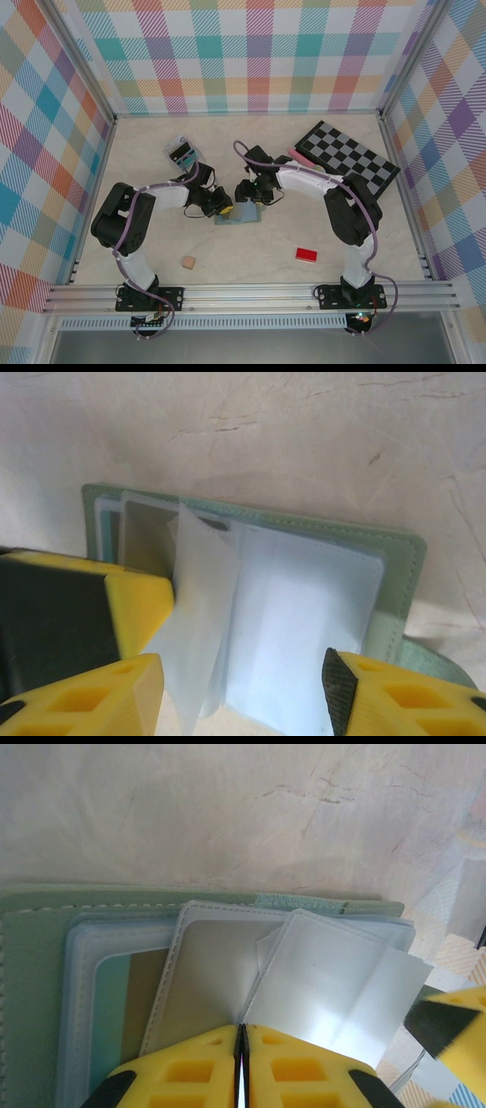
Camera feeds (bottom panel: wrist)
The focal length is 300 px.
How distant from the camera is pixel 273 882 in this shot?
8.7 cm

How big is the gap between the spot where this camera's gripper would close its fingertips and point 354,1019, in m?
0.068

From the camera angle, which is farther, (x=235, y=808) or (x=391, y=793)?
(x=391, y=793)

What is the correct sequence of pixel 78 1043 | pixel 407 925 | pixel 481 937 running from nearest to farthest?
pixel 78 1043 → pixel 407 925 → pixel 481 937

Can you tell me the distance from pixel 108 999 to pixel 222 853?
4.1cm

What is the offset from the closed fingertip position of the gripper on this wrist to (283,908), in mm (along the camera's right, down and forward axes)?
(13, -41, 1)

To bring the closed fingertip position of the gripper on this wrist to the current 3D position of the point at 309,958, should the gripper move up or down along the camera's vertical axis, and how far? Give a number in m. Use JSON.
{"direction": "up", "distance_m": 0.024}

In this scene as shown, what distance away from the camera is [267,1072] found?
0.062 metres

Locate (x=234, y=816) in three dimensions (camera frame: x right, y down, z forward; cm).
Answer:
(-0.1, -2.5, 6.9)

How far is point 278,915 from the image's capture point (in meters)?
0.089

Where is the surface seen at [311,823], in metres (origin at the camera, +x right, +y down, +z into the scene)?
(0.021, -0.030, 0.087)

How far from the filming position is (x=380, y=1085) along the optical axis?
5.7 centimetres

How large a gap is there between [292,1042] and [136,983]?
1.59 inches

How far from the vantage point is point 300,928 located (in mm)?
97

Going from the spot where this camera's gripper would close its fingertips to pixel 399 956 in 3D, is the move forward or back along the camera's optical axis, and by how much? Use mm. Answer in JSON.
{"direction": "forward", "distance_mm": 29}

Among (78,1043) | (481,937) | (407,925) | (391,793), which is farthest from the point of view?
(481,937)

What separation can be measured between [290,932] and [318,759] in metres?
0.049

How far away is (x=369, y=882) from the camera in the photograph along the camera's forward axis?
0.126 metres

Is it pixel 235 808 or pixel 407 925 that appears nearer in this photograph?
pixel 235 808

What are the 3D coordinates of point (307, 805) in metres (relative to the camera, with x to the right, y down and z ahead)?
(0.019, -0.034, 0.082)

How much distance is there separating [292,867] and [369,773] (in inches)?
1.59

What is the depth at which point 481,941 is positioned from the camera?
0.422 meters

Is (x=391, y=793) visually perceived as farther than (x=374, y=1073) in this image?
Yes

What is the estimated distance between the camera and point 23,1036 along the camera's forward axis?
0.055 m

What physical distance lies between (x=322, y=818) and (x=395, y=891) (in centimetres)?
8.1

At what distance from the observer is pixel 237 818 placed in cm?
7.0
